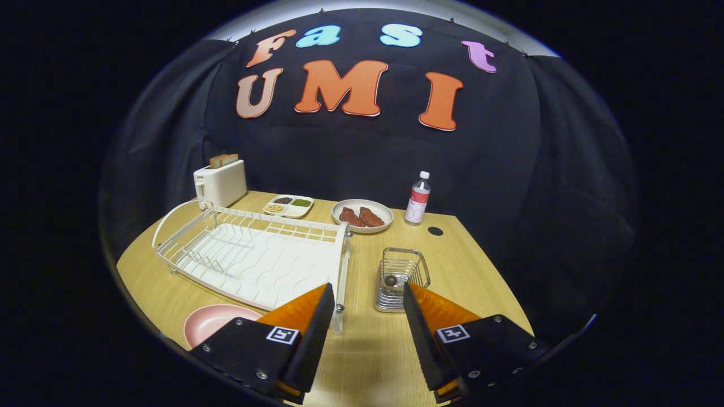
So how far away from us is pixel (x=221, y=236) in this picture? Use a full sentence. The range from the camera to pixel (x=221, y=236) is 0.372 meters.
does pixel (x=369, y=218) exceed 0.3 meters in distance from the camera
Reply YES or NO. YES
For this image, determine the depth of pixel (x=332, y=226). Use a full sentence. The camera is separated from pixel (x=332, y=226) by 0.386 meters.
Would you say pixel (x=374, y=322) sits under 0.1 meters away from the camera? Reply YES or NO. NO
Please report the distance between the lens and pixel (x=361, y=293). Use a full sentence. The camera sees pixel (x=361, y=293) at a depth of 0.304 meters.
